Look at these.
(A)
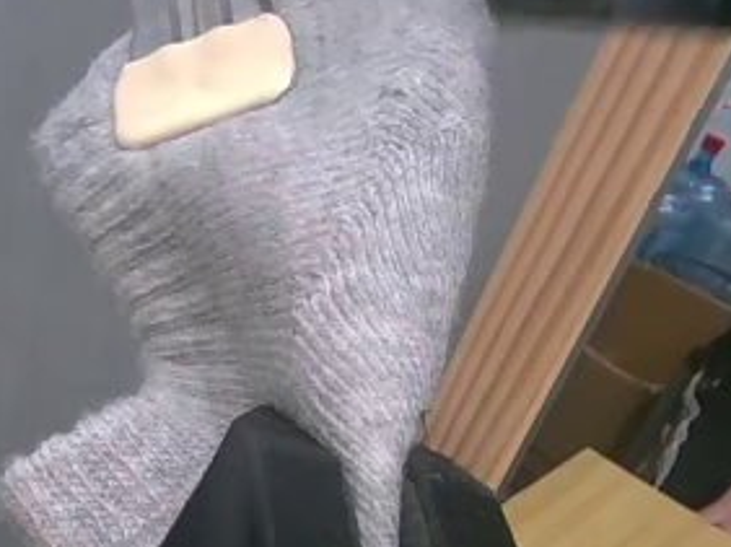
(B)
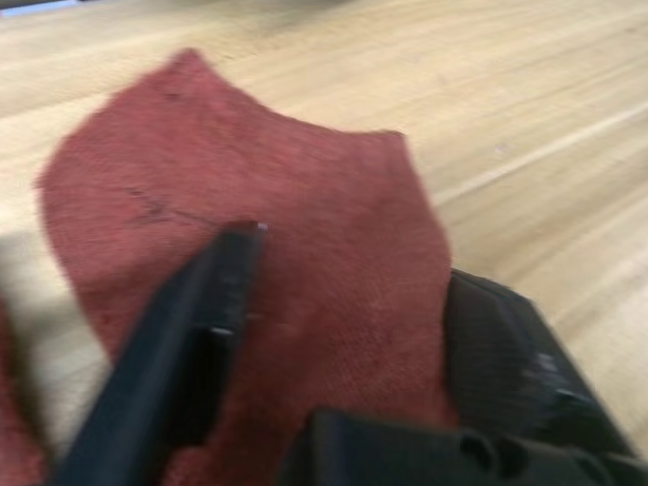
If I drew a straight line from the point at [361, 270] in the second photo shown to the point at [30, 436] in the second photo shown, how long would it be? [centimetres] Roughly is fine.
8cm

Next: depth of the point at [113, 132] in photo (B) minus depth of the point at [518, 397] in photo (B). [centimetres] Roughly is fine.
4cm

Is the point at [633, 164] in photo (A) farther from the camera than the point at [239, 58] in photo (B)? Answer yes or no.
yes

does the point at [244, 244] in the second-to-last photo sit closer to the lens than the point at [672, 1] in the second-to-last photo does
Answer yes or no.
yes

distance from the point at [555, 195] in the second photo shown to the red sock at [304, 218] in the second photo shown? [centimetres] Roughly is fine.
10cm

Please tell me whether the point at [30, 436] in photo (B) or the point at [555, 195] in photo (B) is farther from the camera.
the point at [555, 195] in photo (B)

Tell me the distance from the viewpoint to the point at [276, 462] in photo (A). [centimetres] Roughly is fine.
8cm

